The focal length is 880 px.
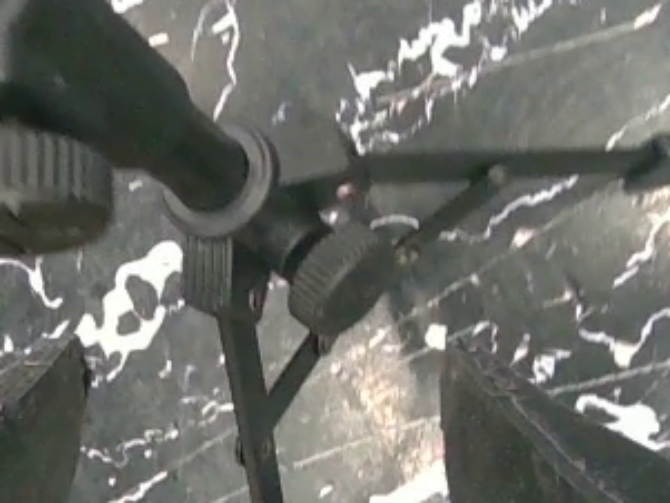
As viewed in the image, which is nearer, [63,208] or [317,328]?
[63,208]

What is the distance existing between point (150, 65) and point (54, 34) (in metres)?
0.021

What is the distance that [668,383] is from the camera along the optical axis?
0.229 meters

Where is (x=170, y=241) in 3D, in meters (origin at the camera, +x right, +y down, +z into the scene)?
(-0.053, -0.003, 0.279)

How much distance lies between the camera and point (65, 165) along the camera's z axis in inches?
3.69

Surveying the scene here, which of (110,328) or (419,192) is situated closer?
(419,192)

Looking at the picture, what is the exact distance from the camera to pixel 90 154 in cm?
9.7

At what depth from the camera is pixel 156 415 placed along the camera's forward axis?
27.9cm

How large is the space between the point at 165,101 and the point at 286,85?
15.0 centimetres

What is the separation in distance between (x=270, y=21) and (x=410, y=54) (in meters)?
0.047

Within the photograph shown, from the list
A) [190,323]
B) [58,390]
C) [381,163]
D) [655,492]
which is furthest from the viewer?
[190,323]

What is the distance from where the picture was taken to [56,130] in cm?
10.4

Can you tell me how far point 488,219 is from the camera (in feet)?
0.806

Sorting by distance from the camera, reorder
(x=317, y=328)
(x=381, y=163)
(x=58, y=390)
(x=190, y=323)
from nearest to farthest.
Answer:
1. (x=58, y=390)
2. (x=317, y=328)
3. (x=381, y=163)
4. (x=190, y=323)

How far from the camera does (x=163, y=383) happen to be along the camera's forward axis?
0.278 m

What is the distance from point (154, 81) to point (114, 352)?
18.4 centimetres

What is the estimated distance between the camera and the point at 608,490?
0.283 feet

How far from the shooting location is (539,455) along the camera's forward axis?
0.097 metres

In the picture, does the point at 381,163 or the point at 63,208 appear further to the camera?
the point at 381,163

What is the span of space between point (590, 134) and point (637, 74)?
1.9 cm

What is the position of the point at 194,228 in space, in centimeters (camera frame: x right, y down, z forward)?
(-2.5, -0.4, 15.3)

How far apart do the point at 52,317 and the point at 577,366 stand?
17.1cm

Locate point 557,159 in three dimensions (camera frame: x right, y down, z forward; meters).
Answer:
(0.053, -0.022, 0.213)
